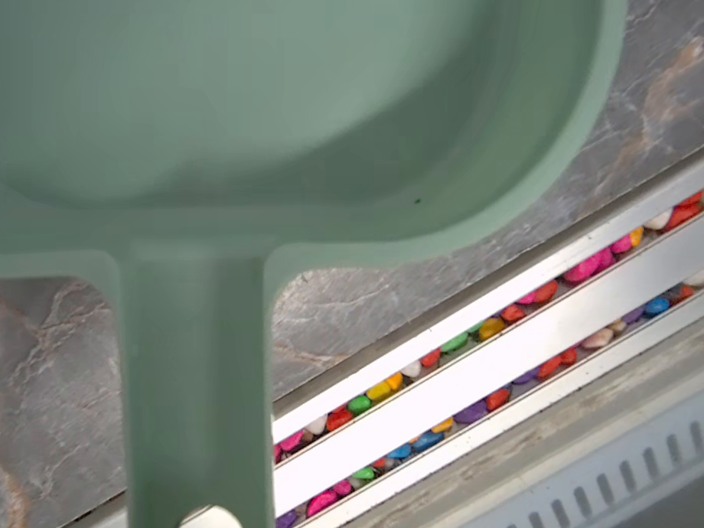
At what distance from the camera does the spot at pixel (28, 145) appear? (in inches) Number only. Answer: 4.3
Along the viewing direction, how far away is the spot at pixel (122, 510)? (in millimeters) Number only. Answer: 189
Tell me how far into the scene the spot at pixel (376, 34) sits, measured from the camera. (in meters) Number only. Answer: 0.121
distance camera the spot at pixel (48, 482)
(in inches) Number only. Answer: 6.9
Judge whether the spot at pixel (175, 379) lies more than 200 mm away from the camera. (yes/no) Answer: No.
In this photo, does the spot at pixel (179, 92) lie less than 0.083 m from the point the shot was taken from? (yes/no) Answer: No.
